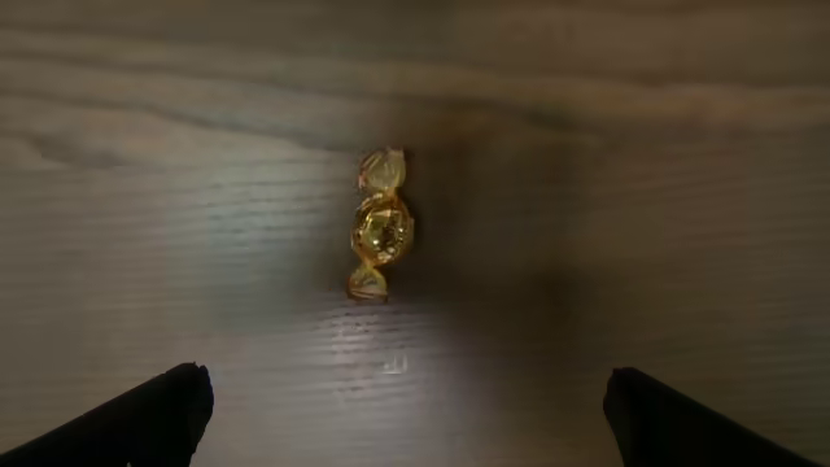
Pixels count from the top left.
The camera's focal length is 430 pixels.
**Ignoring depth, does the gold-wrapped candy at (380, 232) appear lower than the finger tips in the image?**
no

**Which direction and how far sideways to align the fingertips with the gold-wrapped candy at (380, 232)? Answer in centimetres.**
left 1.3 cm

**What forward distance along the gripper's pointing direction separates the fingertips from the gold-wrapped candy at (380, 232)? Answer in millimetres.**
65 mm

